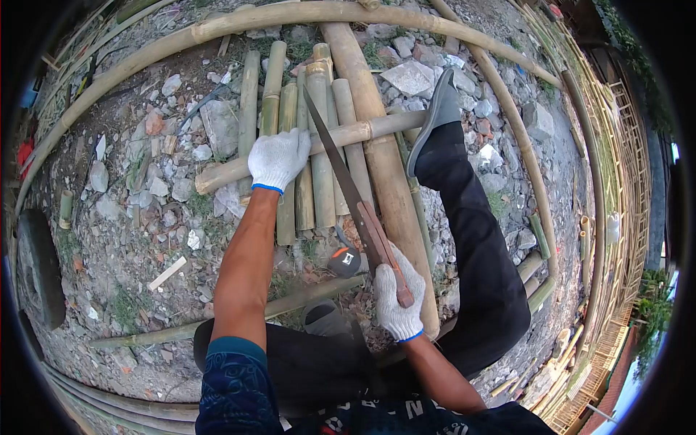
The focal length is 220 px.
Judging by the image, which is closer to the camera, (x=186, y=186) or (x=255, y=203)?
(x=255, y=203)

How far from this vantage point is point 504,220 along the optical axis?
672mm

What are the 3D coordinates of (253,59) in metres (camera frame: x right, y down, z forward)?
(-0.250, -0.426, 0.466)

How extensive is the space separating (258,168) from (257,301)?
23.9 centimetres

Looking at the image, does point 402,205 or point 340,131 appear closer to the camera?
point 340,131

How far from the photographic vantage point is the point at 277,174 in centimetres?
39.3

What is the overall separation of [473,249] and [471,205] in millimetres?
83

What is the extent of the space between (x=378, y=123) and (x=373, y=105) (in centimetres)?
7.1

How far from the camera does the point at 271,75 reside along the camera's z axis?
17.97 inches

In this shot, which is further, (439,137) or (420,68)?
(420,68)

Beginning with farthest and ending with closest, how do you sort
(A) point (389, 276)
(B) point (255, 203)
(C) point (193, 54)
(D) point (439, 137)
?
(C) point (193, 54) → (D) point (439, 137) → (B) point (255, 203) → (A) point (389, 276)

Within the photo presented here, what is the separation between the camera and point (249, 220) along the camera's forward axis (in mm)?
334

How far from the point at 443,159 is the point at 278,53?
0.488m

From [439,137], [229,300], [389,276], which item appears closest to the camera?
[229,300]

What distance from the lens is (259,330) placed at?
232 mm

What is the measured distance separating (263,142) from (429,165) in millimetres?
328

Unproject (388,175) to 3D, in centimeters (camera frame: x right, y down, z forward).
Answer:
(10.0, -9.0, 50.2)

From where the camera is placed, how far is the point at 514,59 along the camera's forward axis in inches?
24.19

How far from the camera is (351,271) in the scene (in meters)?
0.533

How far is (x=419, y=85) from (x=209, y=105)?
1.978ft

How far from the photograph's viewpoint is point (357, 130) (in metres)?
0.441

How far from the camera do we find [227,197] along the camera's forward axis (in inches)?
18.59

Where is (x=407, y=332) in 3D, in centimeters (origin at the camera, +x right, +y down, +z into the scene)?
(9.6, 18.3, 30.2)
